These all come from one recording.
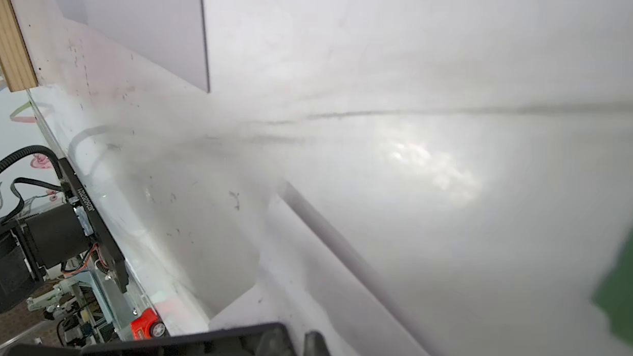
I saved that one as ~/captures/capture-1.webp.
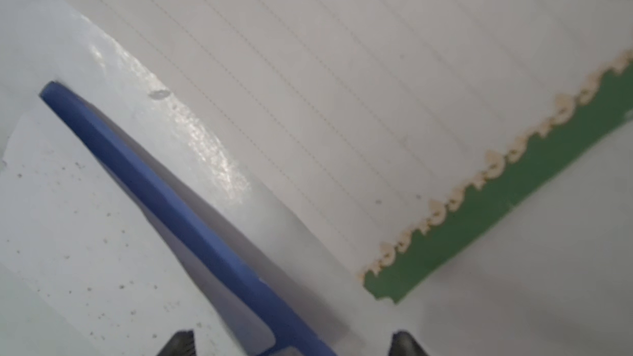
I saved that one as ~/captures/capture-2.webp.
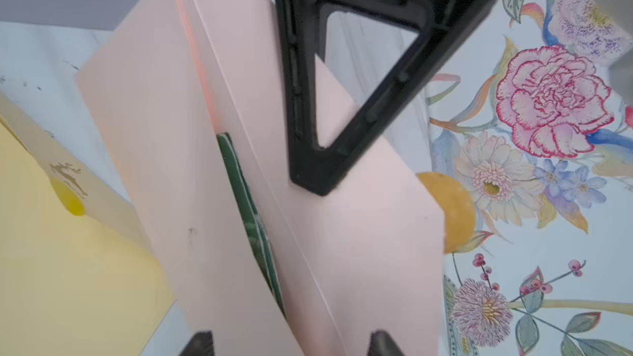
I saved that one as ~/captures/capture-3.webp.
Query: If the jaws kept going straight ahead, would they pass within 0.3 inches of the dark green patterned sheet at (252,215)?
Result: nope
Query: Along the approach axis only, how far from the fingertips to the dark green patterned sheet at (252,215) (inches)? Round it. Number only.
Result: 2
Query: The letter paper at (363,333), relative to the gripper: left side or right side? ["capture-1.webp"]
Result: right
